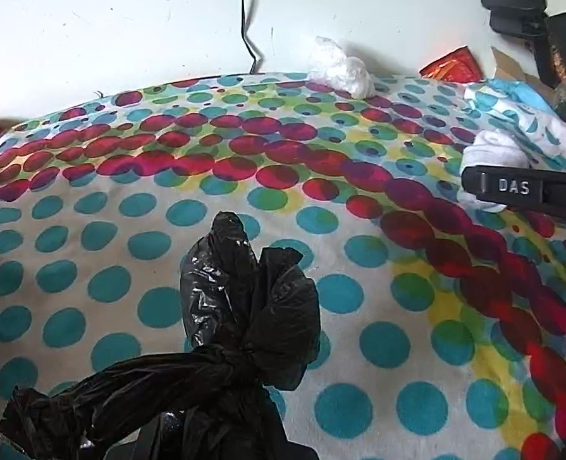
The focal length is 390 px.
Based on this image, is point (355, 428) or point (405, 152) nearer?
point (355, 428)

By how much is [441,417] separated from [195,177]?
0.672 feet

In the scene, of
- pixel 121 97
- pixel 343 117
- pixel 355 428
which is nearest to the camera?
pixel 355 428

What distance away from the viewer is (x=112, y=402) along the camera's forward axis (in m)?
0.086

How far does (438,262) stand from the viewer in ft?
0.689

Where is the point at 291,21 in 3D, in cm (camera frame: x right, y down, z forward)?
(1.9, -22.4, 37.4)

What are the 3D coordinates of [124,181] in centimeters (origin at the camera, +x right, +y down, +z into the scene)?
(-10.8, -3.7, 25.5)

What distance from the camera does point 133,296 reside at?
18.3cm

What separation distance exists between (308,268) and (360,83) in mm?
230

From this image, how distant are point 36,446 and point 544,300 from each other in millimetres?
255

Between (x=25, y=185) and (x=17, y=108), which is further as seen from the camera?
(x=17, y=108)

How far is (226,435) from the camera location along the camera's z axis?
8.4cm

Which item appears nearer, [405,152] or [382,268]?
[382,268]

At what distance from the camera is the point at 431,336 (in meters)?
0.174

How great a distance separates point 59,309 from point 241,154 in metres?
0.166

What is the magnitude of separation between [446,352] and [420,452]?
52 millimetres

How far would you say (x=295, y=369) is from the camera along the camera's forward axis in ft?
0.341

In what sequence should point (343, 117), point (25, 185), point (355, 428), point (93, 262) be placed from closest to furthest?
point (355, 428) < point (93, 262) < point (25, 185) < point (343, 117)

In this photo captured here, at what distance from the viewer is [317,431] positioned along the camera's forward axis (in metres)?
0.138

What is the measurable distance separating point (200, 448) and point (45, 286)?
0.506 feet

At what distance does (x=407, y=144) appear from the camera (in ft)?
1.004

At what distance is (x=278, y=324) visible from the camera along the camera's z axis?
4.16 inches

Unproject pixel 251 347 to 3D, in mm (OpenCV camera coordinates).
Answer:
(-8, 31, 101)
